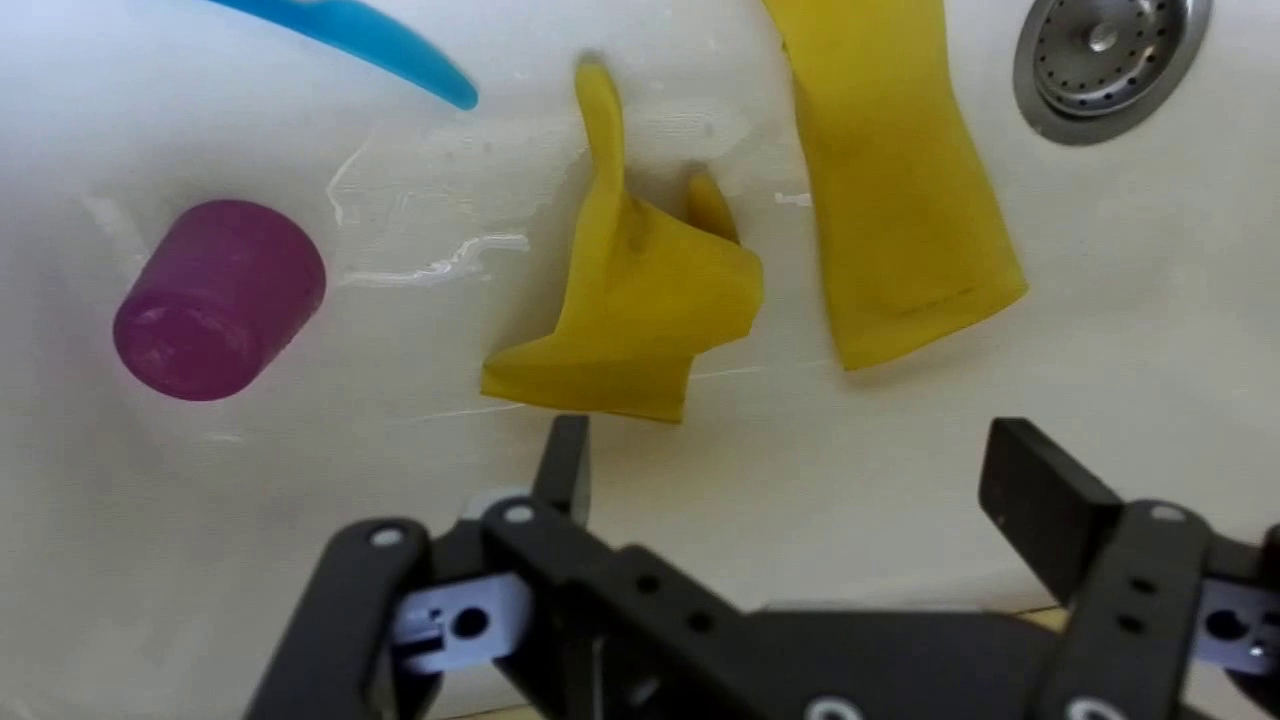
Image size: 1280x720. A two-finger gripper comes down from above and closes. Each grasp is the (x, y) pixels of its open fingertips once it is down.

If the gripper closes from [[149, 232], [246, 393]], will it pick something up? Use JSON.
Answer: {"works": true}

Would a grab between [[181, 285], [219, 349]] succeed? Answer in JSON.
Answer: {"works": false, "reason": "too_narrow"}

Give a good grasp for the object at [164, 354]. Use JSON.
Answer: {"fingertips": [[126, 246], [304, 361]]}

